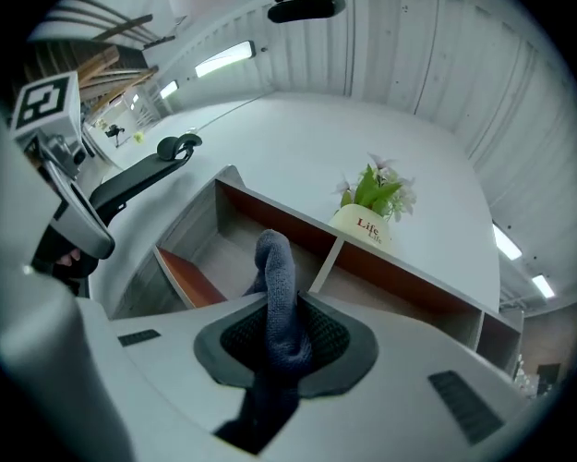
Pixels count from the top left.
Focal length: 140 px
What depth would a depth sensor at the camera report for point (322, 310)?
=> 8 cm
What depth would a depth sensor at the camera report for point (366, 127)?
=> 61 cm
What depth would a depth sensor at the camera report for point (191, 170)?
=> 59 cm
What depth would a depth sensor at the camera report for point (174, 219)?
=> 25 cm
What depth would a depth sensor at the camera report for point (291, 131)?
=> 64 cm
